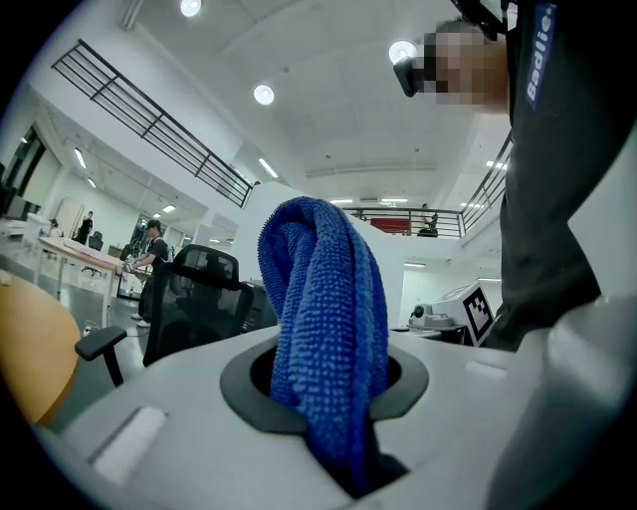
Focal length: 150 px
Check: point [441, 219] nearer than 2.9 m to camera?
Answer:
Nope.
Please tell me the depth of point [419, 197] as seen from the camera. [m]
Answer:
Approximately 6.076 m.
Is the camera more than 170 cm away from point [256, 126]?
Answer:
Yep.
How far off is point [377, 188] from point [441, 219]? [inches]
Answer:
Approximately 135.4 in.
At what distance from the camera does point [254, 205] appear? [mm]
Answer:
Approximately 3776 mm.
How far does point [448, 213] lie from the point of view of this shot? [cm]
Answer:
Approximately 350.4 cm.
